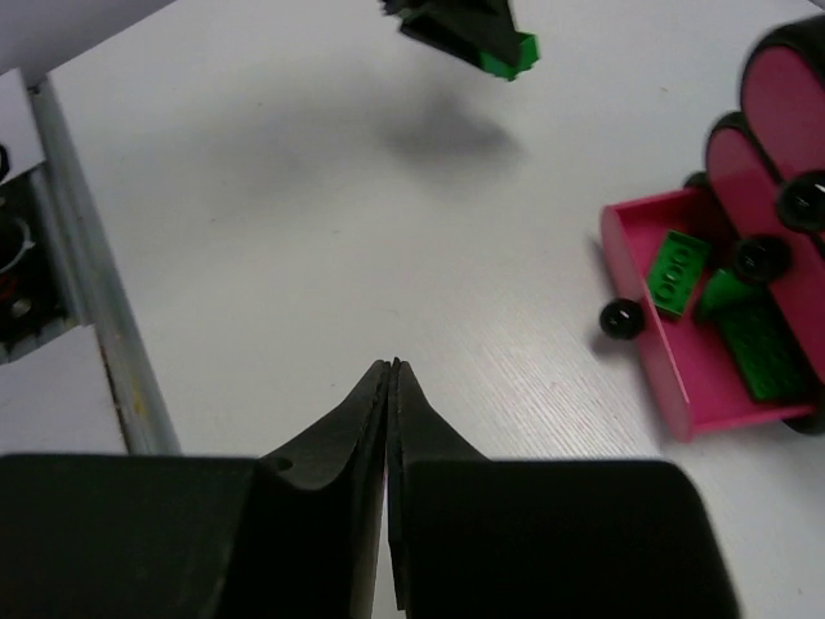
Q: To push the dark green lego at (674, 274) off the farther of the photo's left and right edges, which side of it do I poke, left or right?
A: right
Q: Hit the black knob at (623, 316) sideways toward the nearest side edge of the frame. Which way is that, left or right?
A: right
